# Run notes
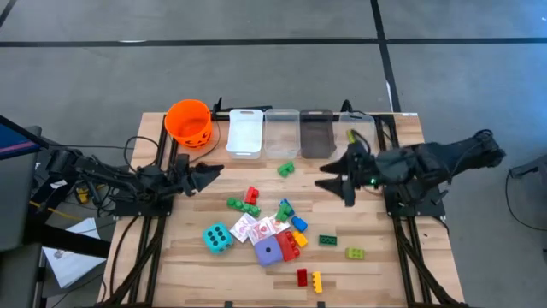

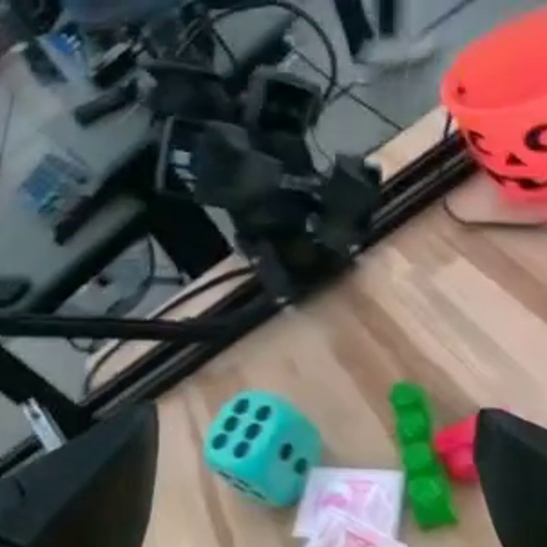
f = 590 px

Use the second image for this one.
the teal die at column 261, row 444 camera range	51cm
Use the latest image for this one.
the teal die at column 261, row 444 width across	10cm
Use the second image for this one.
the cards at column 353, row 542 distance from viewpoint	46cm
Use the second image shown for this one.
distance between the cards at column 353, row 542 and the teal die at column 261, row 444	11cm
